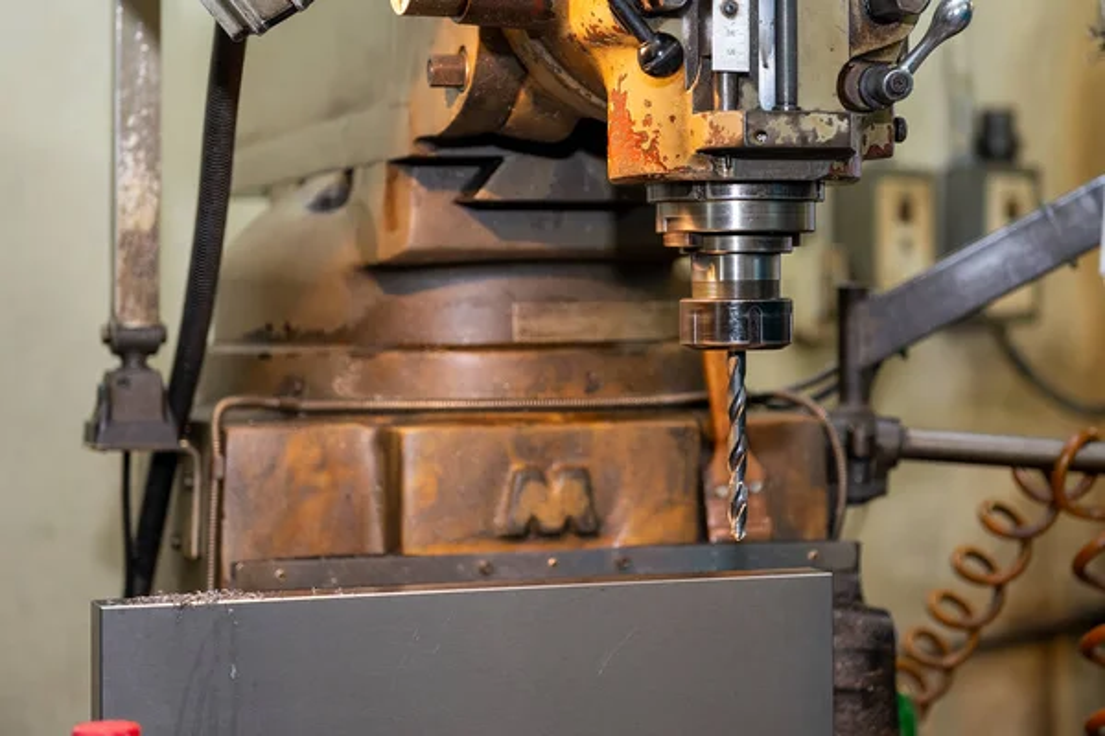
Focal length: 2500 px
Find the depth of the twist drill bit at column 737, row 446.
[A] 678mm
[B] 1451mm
B
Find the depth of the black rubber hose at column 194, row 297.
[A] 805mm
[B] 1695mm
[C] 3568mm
B
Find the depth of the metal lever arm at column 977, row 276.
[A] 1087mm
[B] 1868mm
B
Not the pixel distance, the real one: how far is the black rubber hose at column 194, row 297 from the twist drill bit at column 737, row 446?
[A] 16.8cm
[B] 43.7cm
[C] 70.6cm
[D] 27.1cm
B
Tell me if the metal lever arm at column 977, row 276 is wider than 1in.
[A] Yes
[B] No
A
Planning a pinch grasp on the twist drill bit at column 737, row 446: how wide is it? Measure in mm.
10mm
